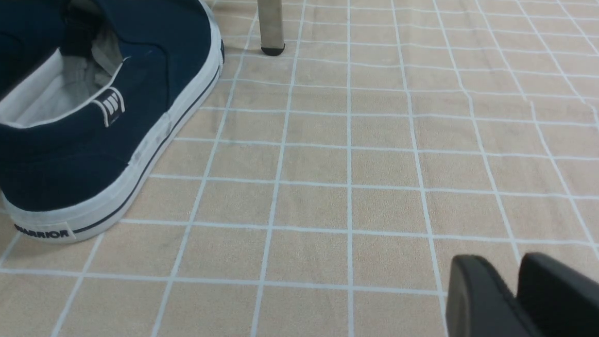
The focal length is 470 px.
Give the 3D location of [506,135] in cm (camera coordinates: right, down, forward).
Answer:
(15.9, -2.5, 35.8)

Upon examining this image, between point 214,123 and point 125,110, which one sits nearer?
point 125,110

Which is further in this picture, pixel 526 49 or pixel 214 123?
pixel 526 49

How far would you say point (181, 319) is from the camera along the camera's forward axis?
24.5 centimetres

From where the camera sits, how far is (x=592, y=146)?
13.72 inches

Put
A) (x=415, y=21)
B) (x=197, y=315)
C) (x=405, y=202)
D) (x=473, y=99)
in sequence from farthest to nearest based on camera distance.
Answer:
(x=415, y=21)
(x=473, y=99)
(x=405, y=202)
(x=197, y=315)

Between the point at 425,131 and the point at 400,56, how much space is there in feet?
0.373

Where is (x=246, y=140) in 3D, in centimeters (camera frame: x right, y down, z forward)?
(-4.0, -2.1, 35.3)

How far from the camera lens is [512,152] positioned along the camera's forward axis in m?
0.343

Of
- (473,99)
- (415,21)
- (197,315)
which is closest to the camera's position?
(197,315)

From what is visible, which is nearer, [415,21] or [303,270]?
[303,270]

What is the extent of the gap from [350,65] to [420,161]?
139 millimetres

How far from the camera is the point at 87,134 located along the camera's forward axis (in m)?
0.259

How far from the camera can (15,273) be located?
0.873ft

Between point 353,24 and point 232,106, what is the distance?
18.4 centimetres

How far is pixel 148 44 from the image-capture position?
314 millimetres

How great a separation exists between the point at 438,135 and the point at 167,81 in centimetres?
20.3

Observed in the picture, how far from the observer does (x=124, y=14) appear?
1.022 ft

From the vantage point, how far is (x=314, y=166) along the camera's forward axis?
332mm

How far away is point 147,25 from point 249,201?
0.140 metres

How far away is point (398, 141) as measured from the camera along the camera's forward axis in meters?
0.352

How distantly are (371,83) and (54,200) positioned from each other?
265 mm

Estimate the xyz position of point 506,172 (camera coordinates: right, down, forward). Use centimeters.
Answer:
(14.5, 0.3, 32.7)
